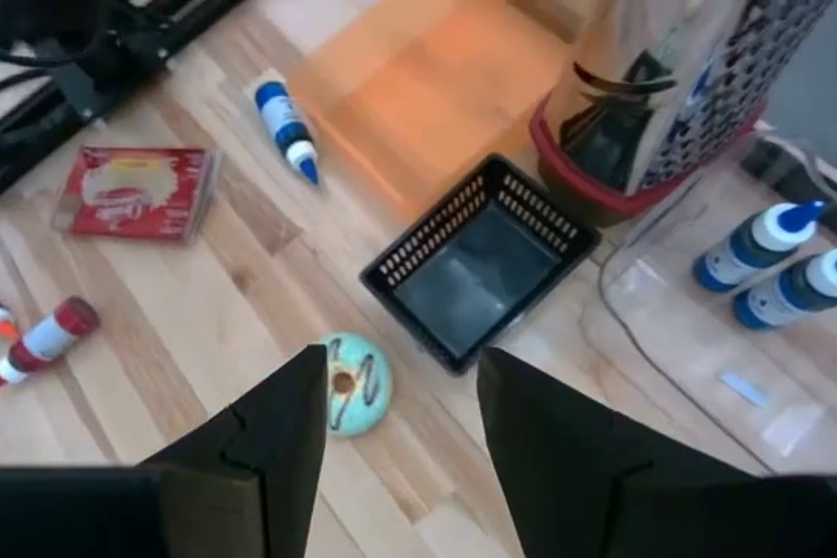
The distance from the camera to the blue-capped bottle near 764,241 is 31.8 cm.
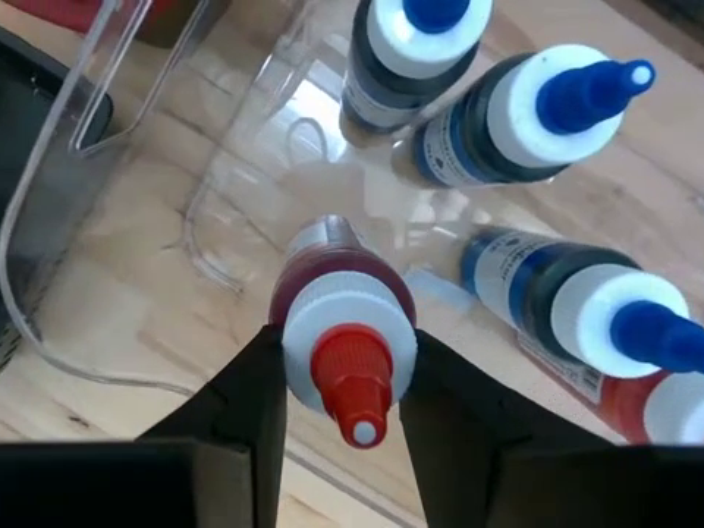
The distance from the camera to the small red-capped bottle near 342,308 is 9.1 cm.
